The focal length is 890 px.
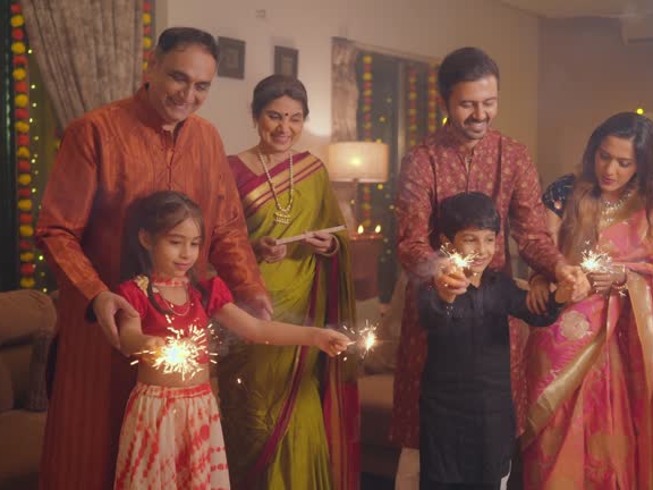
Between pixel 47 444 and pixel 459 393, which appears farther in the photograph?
pixel 459 393

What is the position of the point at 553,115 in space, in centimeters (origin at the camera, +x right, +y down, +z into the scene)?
(232, -133, 905)

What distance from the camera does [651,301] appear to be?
2742 mm

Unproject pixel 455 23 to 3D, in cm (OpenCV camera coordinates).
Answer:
(114, -196, 785)

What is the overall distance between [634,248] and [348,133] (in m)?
4.08

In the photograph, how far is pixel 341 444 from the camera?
267 centimetres

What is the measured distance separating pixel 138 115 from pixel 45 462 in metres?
0.77

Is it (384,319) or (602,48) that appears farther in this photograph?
(602,48)

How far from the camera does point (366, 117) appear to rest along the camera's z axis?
282 inches

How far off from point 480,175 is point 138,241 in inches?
42.2

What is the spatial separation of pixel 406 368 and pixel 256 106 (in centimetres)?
86

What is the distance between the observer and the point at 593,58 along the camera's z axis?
880cm

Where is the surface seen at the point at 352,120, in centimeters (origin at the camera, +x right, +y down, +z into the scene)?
(19, -93, 671)

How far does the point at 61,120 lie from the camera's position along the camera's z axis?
441 centimetres

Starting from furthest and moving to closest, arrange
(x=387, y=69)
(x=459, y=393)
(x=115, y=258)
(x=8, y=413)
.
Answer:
1. (x=387, y=69)
2. (x=8, y=413)
3. (x=459, y=393)
4. (x=115, y=258)

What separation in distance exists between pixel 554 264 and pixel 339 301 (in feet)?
2.08

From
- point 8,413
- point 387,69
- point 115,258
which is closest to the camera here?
point 115,258

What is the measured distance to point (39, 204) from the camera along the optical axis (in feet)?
15.2

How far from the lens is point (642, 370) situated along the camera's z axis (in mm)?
2737

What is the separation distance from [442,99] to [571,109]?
6.83 meters

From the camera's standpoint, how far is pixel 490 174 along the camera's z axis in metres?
2.55

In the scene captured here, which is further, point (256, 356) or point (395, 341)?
point (395, 341)

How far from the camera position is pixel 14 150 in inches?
177
